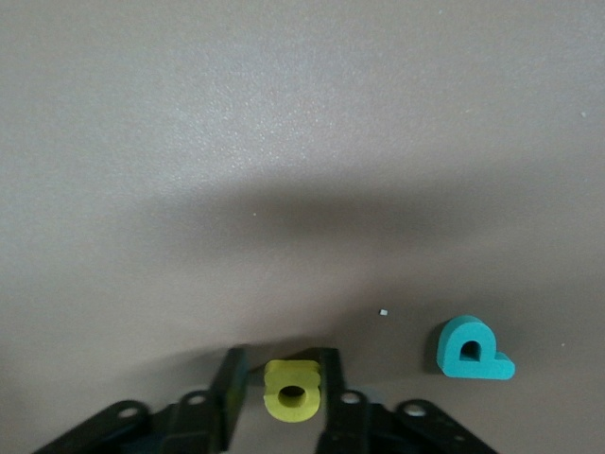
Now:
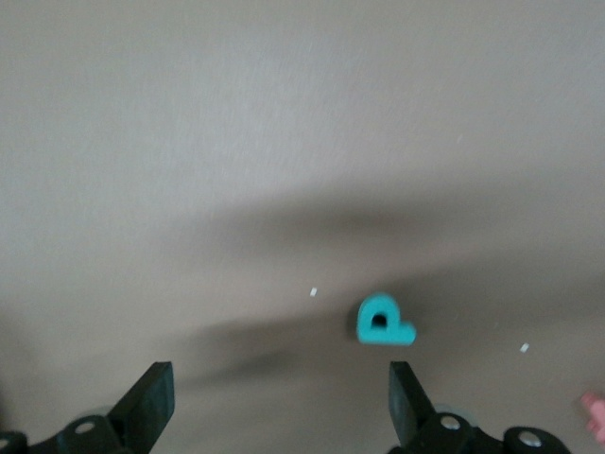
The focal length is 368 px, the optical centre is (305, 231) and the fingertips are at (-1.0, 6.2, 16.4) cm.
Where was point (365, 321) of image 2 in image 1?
[452, 351]
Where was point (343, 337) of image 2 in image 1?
[422, 369]
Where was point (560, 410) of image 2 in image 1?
out of view
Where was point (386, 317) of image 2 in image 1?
[479, 347]
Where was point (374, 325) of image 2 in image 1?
[463, 356]
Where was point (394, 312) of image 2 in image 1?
[489, 342]
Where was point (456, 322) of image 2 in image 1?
[565, 353]
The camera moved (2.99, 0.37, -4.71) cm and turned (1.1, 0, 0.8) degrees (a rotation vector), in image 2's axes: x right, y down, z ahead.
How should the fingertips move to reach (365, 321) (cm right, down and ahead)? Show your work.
Same point in image 1: (452, 351)
Lens distortion: small
Without the rotation = (452, 351) rotated by (-1.1, 0, -0.8) degrees = (455, 357)
Disparity in x = 455 - 365 = 90 px
Pixels from centre = 455 - 305 = 150 px
Depth = (focal length * move right - pixels from centre * move ahead) / disparity = (368 * 2.99 - 150 * (-4.71)) / 90 = (1100.32 - (-706.5)) / 90 = 1806.82 / 90 = 20.1 cm
Right of the camera = (x - centre x) * depth / focal length = (365 - 305) * 20.1 / 368 = 3.3 cm
Down from the camera = (y - centre y) * depth / focal length = (321 - 231) * 20.1 / 368 = 4.9 cm
From the fingertips = (right, down, depth) - fingertips = (3.3, 4.9, 20.1) - (-1.0, 6.2, 16.4) = (4.3, -1.3, 3.7) cm
If I closed now, would that point be between the fingertips? no
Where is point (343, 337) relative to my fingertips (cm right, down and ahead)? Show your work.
Same point in image 1: (422, 369)
Lens distortion: small
Without the rotation = (422, 369) rotated by (-1.1, 0, -0.8) degrees = (425, 375)
Disparity in x = 425 - 343 = 82 px
Pixels from centre = 425 - 305 = 120 px
Depth = (focal length * move right - pixels from centre * move ahead) / disparity = (368 * 2.99 - 120 * (-4.71)) / 82 = (1100.32 - (-565.2)) / 82 = 1665.52 / 82 = 20.3 cm
Right of the camera = (x - centre x) * depth / focal length = (343 - 305) * 20.3 / 368 = 2.1 cm
Down from the camera = (y - centre y) * depth / focal length = (337 - 231) * 20.3 / 368 = 5.8 cm
From the fingertips = (right, down, depth) - fingertips = (2.1, 5.8, 20.3) - (-1.0, 6.2, 16.4) = (3.1, -0.4, 3.9) cm
If I closed now, would that point be between the fingertips? no
